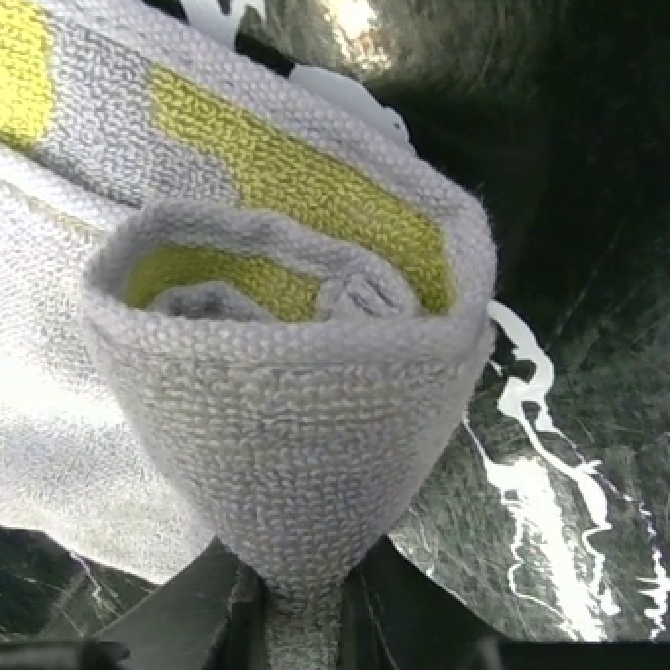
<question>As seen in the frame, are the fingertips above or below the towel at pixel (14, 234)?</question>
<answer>Below.</answer>
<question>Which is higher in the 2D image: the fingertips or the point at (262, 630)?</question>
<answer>The fingertips.</answer>
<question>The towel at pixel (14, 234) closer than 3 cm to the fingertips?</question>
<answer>No.</answer>
